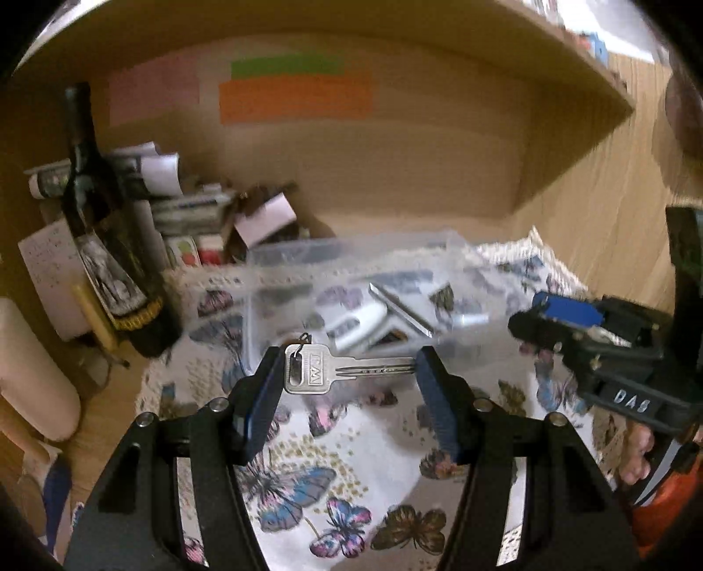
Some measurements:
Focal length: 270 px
pixel [318, 82] or pixel [309, 460] nearer to camera
Answer:
pixel [309, 460]
Quick one: pixel [465, 95] nearer the lens than pixel [197, 334]? Answer yes or no.
Answer:
no
hey which is further back, pixel [293, 249] or pixel [484, 206]
Answer:
pixel [484, 206]
Pixel [273, 128] — depth (inches)? Leave out the unit.
Answer:
12.0
How far would I have to move to get from pixel [318, 82] to pixel [484, 206] in a straight line (inches)? Leave out the unit.
Answer:
14.5
Judging from the image, how far is pixel [197, 334] from pixel [309, 460] (inches)? Leave out the unit.
Answer:
6.9
